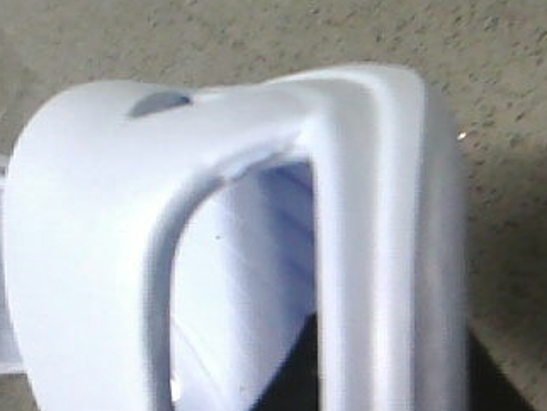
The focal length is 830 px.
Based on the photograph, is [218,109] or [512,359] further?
[512,359]

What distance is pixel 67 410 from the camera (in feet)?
0.523

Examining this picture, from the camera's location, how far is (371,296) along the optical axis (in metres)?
0.086

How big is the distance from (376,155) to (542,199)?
274mm

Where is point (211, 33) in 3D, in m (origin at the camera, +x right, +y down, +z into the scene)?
(-0.041, -0.115, 0.559)

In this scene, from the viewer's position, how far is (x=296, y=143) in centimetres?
10.6

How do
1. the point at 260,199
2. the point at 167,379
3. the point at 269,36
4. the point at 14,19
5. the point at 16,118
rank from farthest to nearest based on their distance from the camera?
the point at 14,19 → the point at 16,118 → the point at 269,36 → the point at 260,199 → the point at 167,379

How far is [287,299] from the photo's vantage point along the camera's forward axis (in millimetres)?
177

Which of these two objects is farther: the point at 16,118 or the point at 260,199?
the point at 16,118

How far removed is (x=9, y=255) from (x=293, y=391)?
0.099m

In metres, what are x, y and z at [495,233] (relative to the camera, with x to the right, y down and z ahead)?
(0.096, 0.013, 0.359)

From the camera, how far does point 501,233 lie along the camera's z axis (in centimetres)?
35.7

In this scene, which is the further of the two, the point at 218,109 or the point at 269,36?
the point at 269,36

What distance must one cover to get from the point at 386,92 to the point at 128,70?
0.533 m

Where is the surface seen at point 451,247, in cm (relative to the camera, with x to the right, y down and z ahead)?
(1.9, 0.5, 8.8)

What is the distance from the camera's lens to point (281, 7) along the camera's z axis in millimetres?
516

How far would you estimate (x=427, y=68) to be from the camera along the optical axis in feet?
1.367

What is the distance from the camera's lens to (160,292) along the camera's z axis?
12.7 centimetres

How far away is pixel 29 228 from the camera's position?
6.39 inches

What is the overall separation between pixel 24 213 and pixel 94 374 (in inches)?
1.48

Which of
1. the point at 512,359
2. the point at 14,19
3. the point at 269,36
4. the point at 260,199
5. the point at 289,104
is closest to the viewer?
the point at 289,104

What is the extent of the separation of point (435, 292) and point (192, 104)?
0.067 meters

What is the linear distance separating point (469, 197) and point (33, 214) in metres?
0.252
